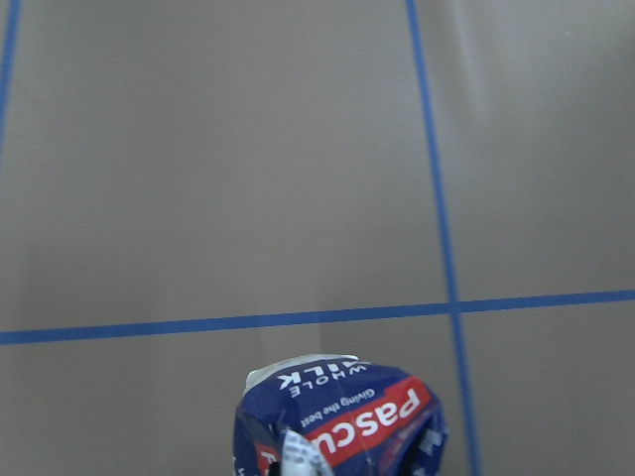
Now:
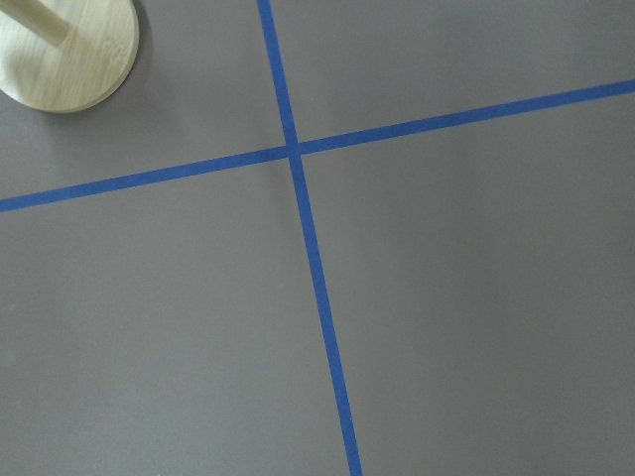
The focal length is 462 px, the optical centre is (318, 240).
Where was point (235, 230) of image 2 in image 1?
out of view
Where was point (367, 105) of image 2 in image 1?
[38, 305]
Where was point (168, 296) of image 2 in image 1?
out of view
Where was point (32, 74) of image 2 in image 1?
out of view
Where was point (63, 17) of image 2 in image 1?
out of view
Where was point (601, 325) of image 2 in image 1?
out of view
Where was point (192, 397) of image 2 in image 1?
out of view
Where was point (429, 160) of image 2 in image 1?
[89, 369]
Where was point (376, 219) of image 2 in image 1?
[17, 428]
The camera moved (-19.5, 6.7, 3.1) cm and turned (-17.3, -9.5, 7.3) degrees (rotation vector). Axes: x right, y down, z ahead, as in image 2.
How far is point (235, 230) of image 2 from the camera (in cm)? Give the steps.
Same point in image 1: out of view, so can't triangulate
Estimated depth ≈ 36.9 cm
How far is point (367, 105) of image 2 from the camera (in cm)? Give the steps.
Same point in image 1: (38, 305)
Lens distortion: small
With the camera's turn undone = (38, 305) rotated by (17.3, 9.5, -7.3) degrees = (136, 193)
Disparity in x = 136 - 367 = -231 px
Pixels from centre = 136 - 318 = -182 px
Depth = (focal length × move right - pixels from centre × move ahead) / disparity = (462 × (-19.5) - (-182) × 3.1) / (-231) = (-9009 - (-564.2)) / (-231) = -8444.8 / (-231) = 36.6 cm
